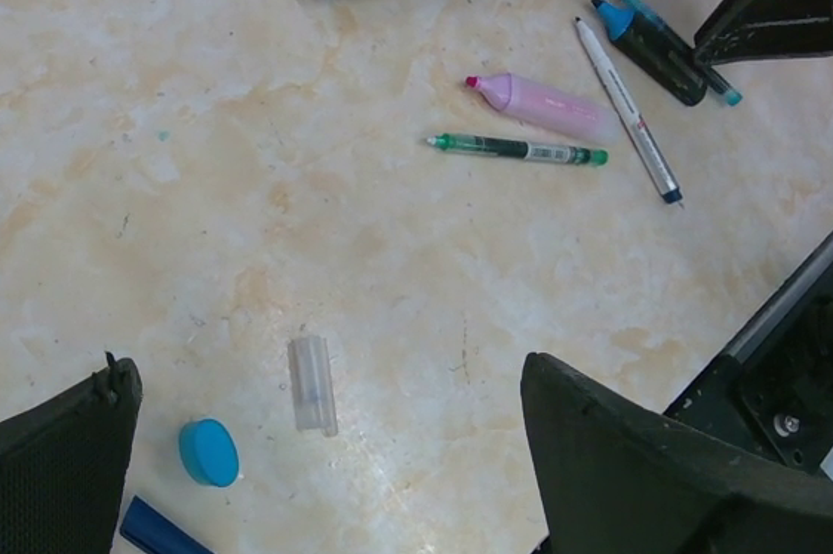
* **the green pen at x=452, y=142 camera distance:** 34.0 centimetres.
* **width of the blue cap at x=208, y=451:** 2.0 centimetres.
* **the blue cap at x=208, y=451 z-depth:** 23.4 centimetres.
